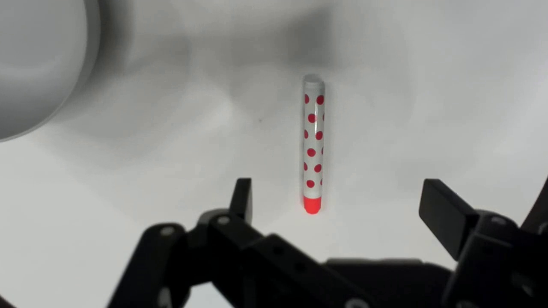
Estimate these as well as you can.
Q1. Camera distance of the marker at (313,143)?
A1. 28.1 centimetres

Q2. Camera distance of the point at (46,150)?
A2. 28.6 centimetres

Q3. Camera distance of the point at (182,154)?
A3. 29.2 centimetres

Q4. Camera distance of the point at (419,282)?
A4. 8.7 centimetres

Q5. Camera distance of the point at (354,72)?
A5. 27.0 centimetres

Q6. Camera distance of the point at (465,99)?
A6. 28.6 centimetres

